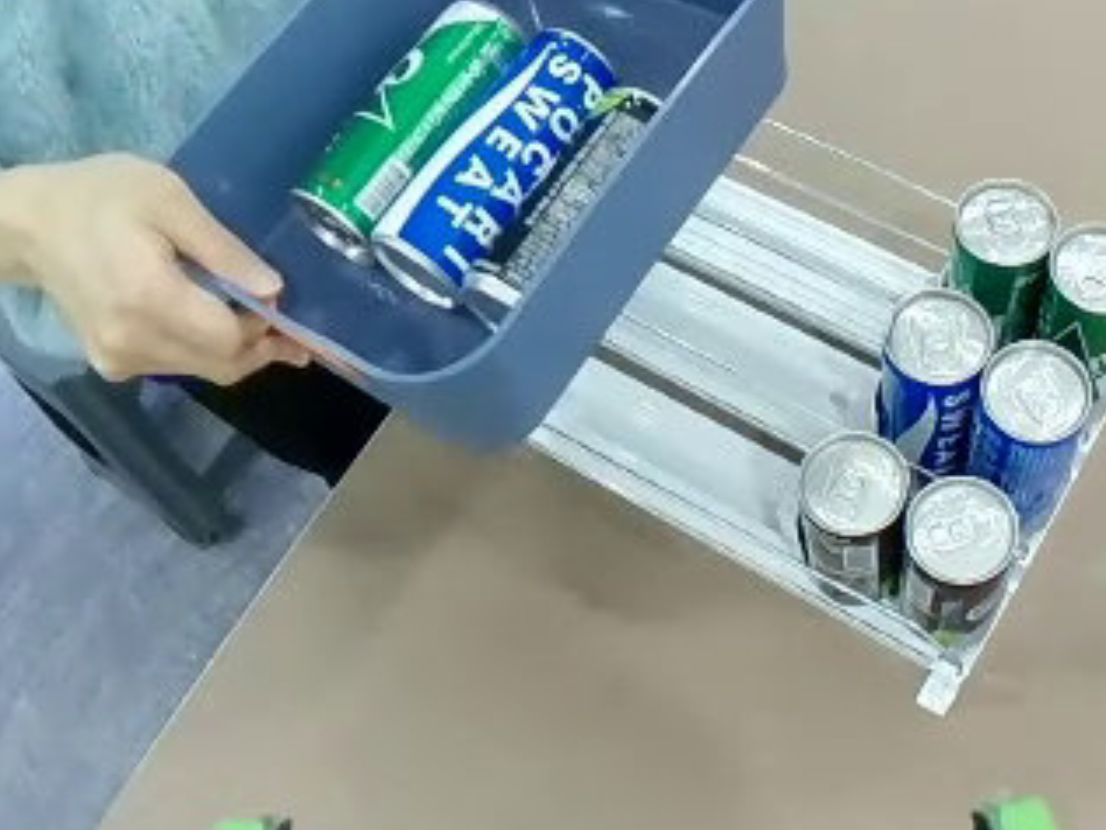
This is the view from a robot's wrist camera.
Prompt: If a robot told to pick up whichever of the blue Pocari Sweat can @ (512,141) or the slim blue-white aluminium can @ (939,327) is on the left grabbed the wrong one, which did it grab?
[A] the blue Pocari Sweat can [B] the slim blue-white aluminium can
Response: B

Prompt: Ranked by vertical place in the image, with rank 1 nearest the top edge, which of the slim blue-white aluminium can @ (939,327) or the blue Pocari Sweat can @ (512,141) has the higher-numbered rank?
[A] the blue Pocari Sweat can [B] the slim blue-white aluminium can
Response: B

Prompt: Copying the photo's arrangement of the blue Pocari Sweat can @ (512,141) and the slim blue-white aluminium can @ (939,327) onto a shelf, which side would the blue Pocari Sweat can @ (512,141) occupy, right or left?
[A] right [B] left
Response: B

